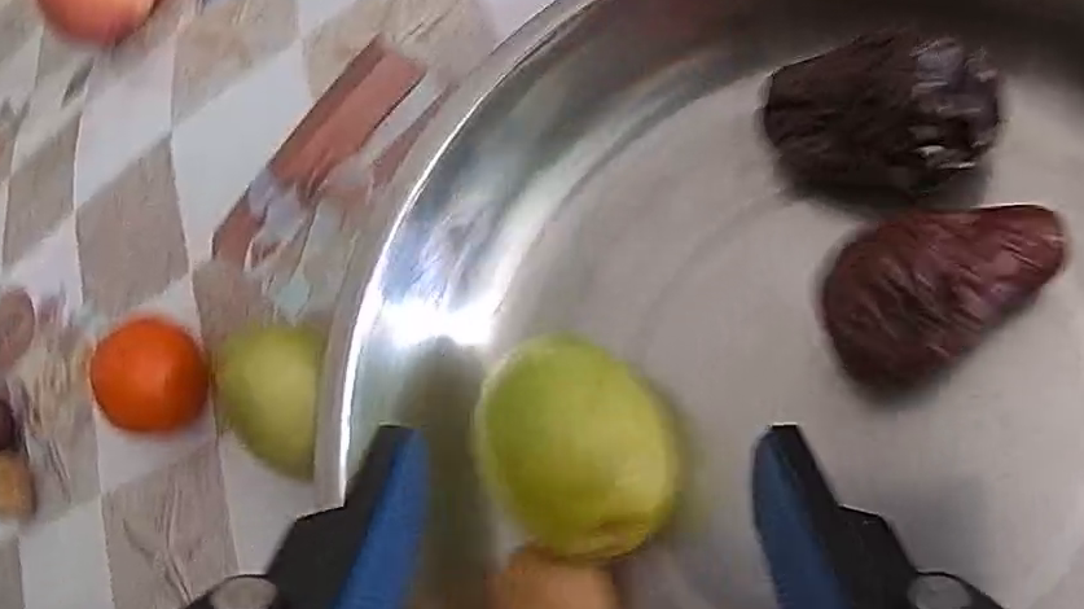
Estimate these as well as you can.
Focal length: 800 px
I'm curious how wide the green fruit seen at (575, 441) is. Use centimetres. Tell me briefly.

Roughly 4.5 centimeters.

How far away from the viewer does the green fruit seen at (575, 441) sit, in centimetres? Answer in a sentence.

Its depth is about 14.3 centimeters.

